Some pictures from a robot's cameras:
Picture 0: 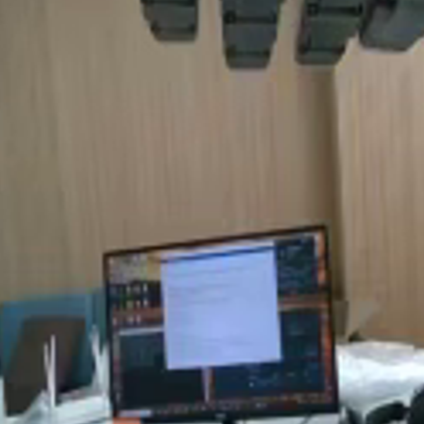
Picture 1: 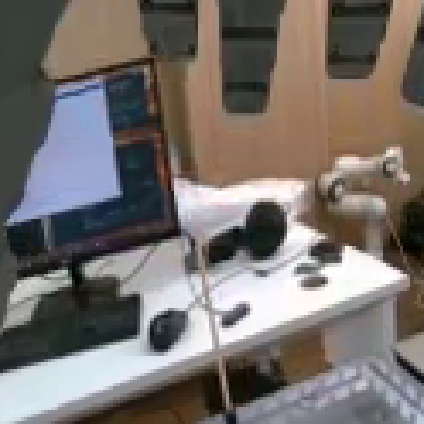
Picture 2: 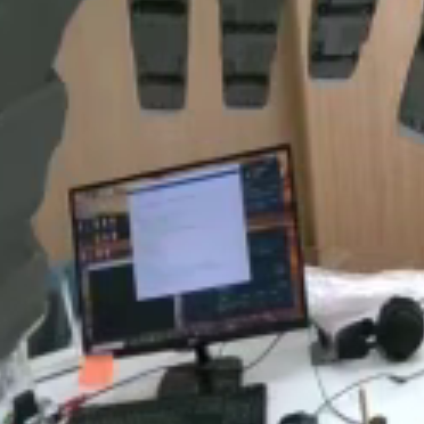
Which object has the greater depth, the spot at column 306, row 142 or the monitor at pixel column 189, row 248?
The spot at column 306, row 142
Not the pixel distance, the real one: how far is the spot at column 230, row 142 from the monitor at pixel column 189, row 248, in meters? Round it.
1.6 m
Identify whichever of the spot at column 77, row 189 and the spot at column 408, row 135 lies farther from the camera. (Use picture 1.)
The spot at column 408, row 135
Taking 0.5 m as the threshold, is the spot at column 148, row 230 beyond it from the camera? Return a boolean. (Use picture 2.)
True
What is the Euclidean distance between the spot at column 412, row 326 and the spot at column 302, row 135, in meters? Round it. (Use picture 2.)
1.7 m
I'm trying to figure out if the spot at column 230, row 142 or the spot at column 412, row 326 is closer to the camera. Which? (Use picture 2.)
The spot at column 412, row 326
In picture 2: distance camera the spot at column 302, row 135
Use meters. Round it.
2.6 m
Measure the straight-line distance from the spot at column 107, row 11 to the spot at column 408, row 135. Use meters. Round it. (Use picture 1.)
2.0 m
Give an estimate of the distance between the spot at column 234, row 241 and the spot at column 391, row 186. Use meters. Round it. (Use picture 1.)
2.3 m
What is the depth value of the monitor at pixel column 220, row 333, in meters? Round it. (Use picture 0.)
1.1 m
